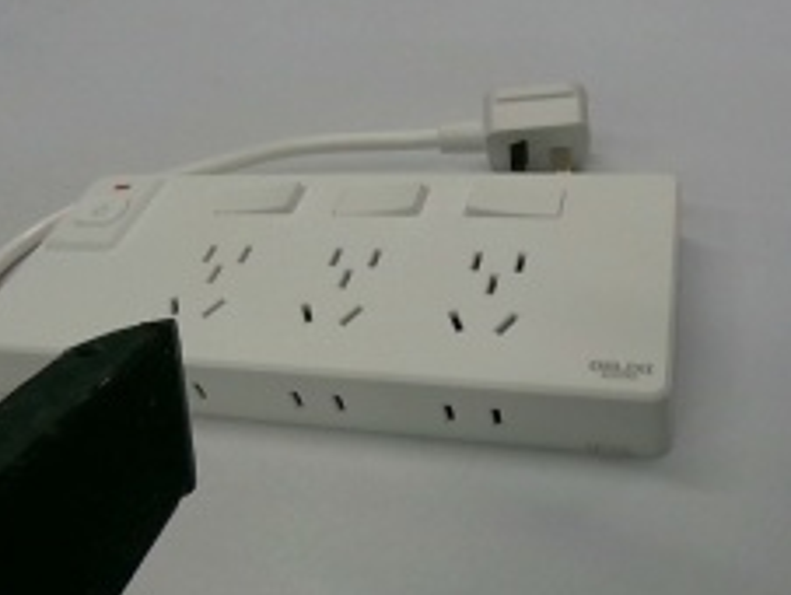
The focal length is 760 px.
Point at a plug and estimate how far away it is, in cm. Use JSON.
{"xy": [533, 113], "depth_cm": 25.4}
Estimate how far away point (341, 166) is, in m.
0.308
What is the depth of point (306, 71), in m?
0.371
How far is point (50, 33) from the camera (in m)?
0.467
